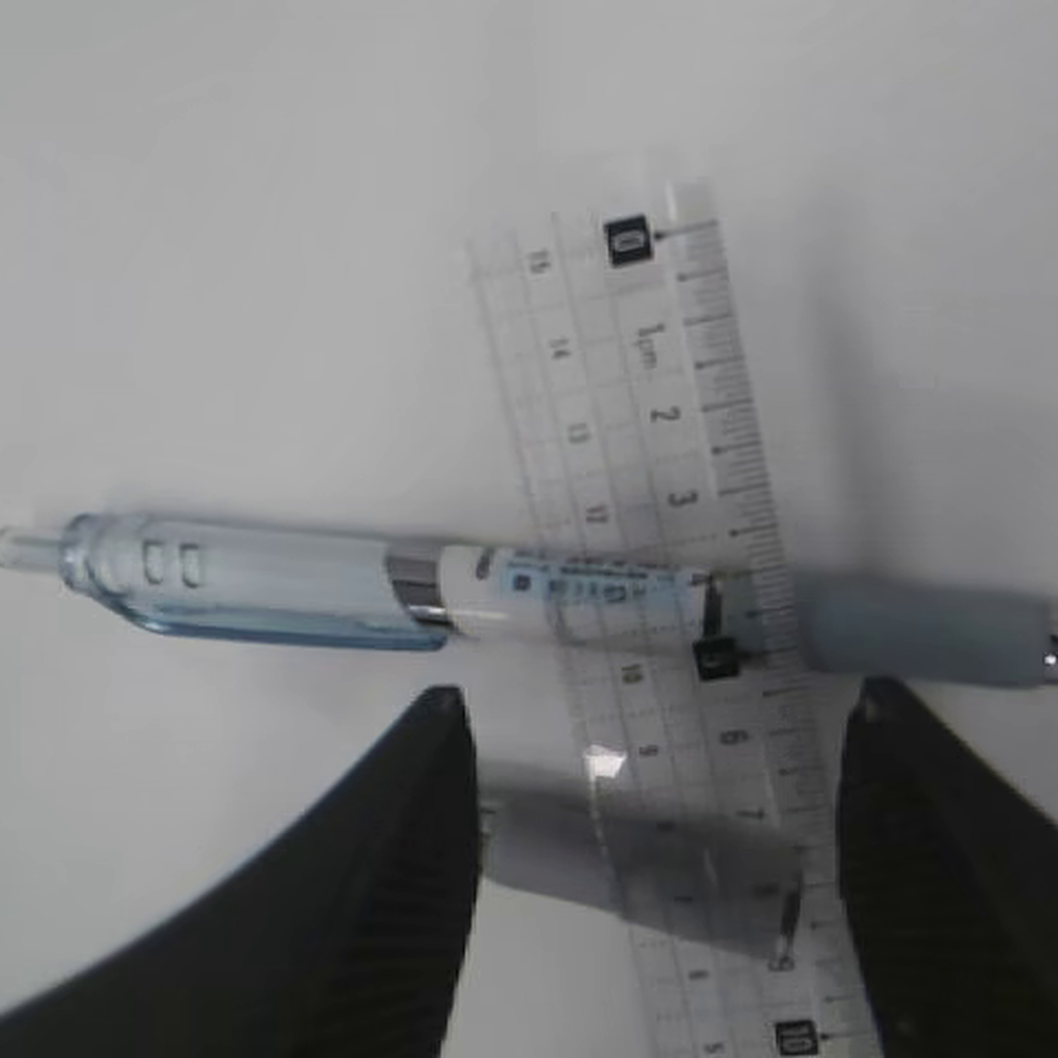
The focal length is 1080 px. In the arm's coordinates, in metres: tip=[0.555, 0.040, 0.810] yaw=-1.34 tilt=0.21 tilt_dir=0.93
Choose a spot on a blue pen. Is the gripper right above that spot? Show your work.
Blue pen: pixel (261, 576)
Where the gripper would land: (663, 664)
Gap right in the image ≈ -0.050 m
Gap up in the image ≈ 0.009 m
Image right, in the arm's axes = (cos(yaw), sin(yaw)) = (cos(-1.34), sin(-1.34)) = (0.229, -0.973)
Image up, in the arm's axes = (-sin(yaw), cos(yaw)) = (0.973, 0.229)
Move = gap right × image right + gap up × image up = -0.050 × (0.229, -0.973) + 0.009 × (0.973, 0.229) = (-0.003, 0.051) m
New position = tip + move = (0.555, 0.040) + (-0.003, 0.051) = (0.552, 0.091) m
Distance to move = √((-0.003)² + 0.051²) = 0.051 m
Lined up (within 0.02 m)? 0.051 ≥ 0.02, so no
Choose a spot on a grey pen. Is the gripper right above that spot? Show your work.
Grey pen: pixel (922, 629)
Where the gripper would land: (663, 664)
Gap right in the image ≈ 0.031 m
Gap up in the image ≈ 0.007 m
Image right, in the arm's axes = (cos(yaw), sin(yaw)) = (cos(-1.34), sin(-1.34)) = (0.229, -0.973)
Image up, in the arm's axes = (-sin(yaw), cos(yaw)) = (0.973, 0.229)
Move = gap right × image right + gap up × image up = 0.031 × (0.229, -0.973) + 0.007 × (0.973, 0.229) = (0.014, -0.029) m
New position = tip + move = (0.555, 0.040) + (0.014, -0.029) = (0.569, 0.011) m
Distance to move = √(0.014² + (-0.029)²) = 0.032 m
Lined up (within 0.02 m)? 0.032 ≥ 0.02, so no
